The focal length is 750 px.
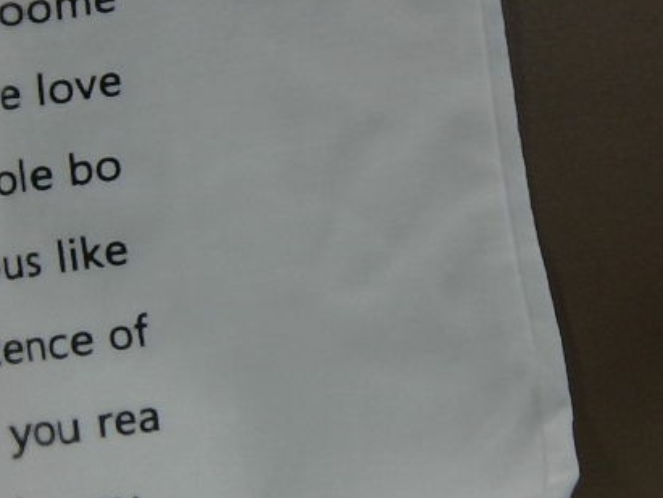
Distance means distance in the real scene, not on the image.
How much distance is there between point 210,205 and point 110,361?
49mm

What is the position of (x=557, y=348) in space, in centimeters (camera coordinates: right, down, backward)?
(5.8, 2.6, -19.0)

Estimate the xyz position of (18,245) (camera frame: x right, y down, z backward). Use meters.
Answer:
(-0.084, -0.001, -0.207)

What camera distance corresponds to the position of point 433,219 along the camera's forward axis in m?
0.194

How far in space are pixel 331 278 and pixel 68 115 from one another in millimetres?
83

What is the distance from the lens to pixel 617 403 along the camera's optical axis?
19.0 cm

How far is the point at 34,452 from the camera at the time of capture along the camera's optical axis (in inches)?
8.17

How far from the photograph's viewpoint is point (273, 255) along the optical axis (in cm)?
19.9

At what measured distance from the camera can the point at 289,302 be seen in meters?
0.199

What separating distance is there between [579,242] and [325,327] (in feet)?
0.231

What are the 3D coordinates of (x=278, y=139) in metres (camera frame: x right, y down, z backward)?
(-0.014, -0.029, -0.199)

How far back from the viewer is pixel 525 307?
191mm

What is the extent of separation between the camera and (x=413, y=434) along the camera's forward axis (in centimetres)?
19.5

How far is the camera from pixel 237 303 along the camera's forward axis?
20.0cm

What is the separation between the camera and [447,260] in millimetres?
193

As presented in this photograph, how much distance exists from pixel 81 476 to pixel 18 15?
12.5 centimetres

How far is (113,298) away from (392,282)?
7.4cm

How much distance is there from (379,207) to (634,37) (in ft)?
0.264
